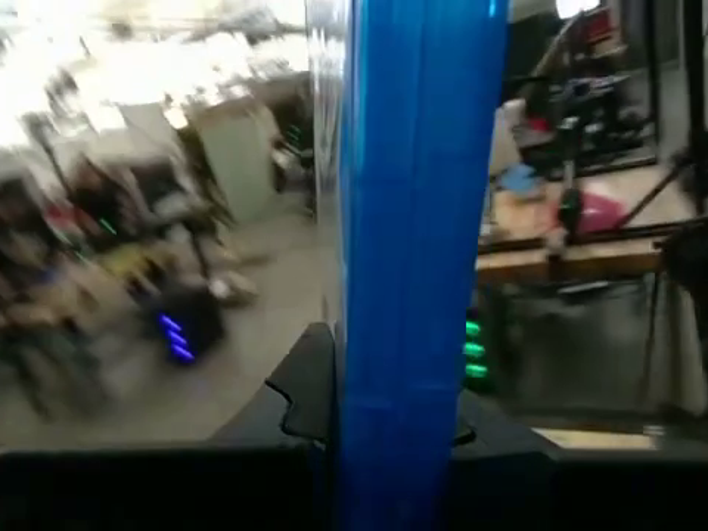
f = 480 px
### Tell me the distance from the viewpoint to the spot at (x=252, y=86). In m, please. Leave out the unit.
4.48

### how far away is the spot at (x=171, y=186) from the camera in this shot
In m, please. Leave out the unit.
4.17

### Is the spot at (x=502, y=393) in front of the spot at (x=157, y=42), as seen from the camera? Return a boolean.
True

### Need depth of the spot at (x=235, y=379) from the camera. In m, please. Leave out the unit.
3.23

